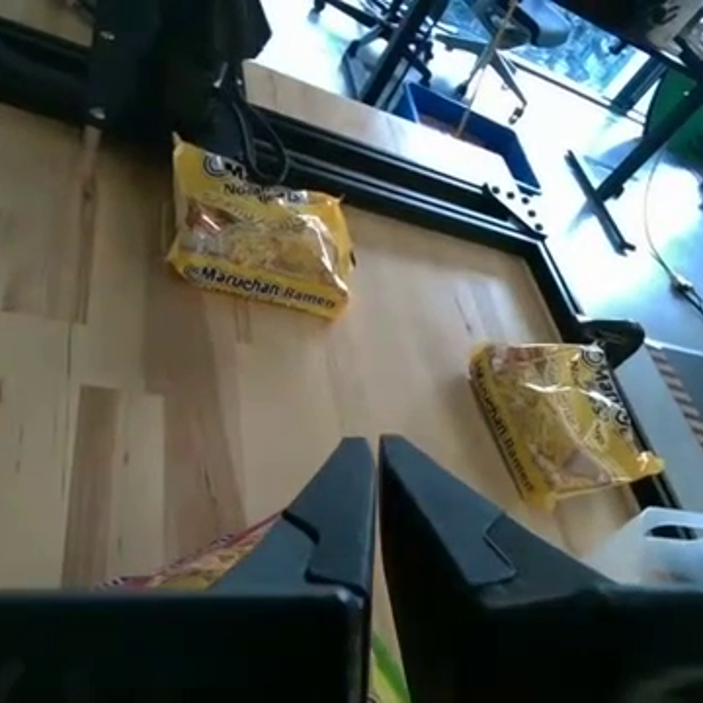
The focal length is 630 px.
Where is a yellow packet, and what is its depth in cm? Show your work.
Position in the image: (559, 422)
Edge pixels: (530, 346), (596, 490)
Size in the image = sqrt((596 - 530)**2 + (490 - 346)**2) = 158 px
Actual size ~ 11.1 cm
Distance = focal length * actual size / size in the image = 630 * 11.1 / 158 = 44.3 cm
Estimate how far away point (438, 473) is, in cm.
8.7
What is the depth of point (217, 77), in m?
0.442
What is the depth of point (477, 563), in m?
0.062
